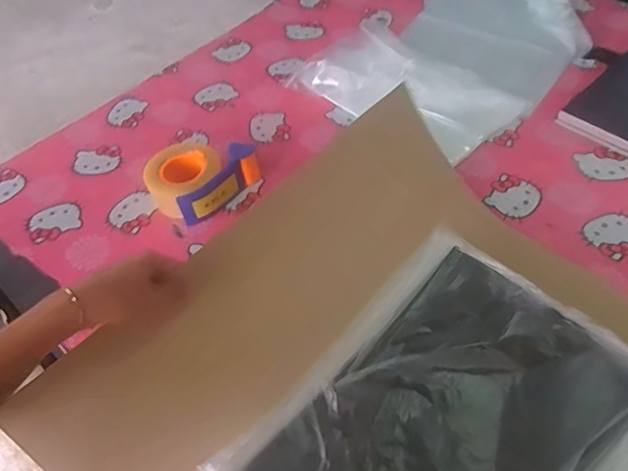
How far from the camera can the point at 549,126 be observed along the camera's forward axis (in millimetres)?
856

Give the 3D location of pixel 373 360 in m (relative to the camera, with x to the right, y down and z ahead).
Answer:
(0.064, 0.135, 0.531)

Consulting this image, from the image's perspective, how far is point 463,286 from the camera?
1.898 ft

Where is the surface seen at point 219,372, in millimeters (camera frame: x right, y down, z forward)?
(-113, 164, 585)

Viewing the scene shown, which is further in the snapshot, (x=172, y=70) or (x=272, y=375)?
(x=172, y=70)

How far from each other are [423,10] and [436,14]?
1.48 inches

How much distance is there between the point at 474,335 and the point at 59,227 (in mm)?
634

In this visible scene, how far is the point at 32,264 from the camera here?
740mm

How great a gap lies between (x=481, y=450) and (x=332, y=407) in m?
0.146

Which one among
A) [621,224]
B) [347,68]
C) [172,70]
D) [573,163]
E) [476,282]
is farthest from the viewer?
[172,70]

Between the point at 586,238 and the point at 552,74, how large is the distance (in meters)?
0.399

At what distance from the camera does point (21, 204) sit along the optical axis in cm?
81.7

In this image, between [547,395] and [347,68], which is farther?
[347,68]

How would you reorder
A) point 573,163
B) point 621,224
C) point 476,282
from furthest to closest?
1. point 573,163
2. point 621,224
3. point 476,282

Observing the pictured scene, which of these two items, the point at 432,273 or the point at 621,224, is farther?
the point at 621,224

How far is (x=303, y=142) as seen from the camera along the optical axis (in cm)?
89.0

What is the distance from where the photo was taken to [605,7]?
1103 millimetres

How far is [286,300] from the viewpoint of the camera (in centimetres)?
60.8

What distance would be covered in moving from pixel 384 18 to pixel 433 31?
0.411ft

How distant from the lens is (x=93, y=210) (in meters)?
0.796

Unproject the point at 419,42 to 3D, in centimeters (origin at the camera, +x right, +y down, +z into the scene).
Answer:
(21.5, -39.5, 104.7)

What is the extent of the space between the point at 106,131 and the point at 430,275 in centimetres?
66.5

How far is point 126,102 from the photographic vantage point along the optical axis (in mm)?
976
